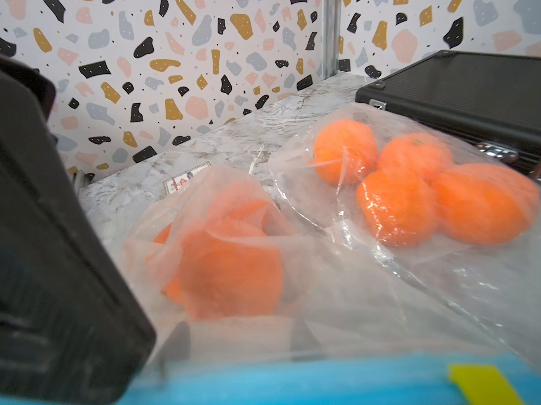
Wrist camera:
If the gripper moved a little to the right in this view, would it get closer to the orange located at (344, 145)?
A. yes
B. no
A
If this picture were projected onto a screen, which side would the black case located at (498, 101) be on for the audience in front: right or left?
A. left
B. right
B
